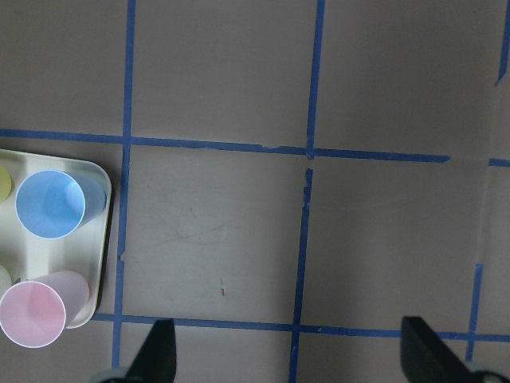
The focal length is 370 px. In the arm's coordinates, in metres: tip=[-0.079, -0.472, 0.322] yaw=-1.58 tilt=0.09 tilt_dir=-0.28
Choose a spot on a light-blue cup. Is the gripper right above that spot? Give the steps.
Light-blue cup: at (57, 201)
Spot straight below the gripper: (262, 229)
Offset right in the picture ≈ -0.257 m
Offset up in the picture ≈ 0.043 m
Picture right, in the arm's axes = (cos(yaw), sin(yaw)) = (cos(-1.58), sin(-1.58)) = (-0.009, -1.000)
Picture up, in the arm's axes = (-sin(yaw), cos(yaw)) = (1.000, -0.009)
Move = offset right × picture right + offset up × picture up = -0.257 × (-0.009, -1.000) + 0.043 × (1.000, -0.009) = (0.045, 0.257) m
New position = tip + move = (-0.079, -0.472) + (0.045, 0.257) = (-0.034, -0.215) m
Distance to move = √(0.045² + 0.257²) = 0.261 m
Lined up (within 0.02 m)? 0.261 ≥ 0.02, so no
